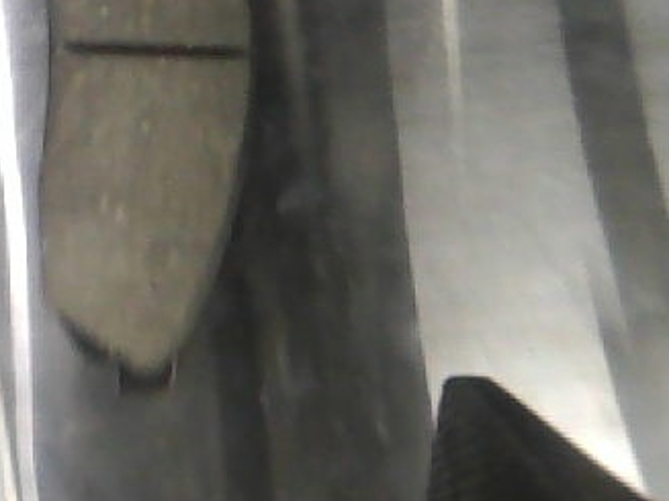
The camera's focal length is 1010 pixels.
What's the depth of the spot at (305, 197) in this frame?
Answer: 18.9 cm
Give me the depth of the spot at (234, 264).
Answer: 19.0 cm
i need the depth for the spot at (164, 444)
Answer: 19.6 cm
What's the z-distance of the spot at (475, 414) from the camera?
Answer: 10.7 cm
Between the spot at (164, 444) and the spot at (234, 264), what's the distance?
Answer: 3.8 cm
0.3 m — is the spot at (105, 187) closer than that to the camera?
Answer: Yes
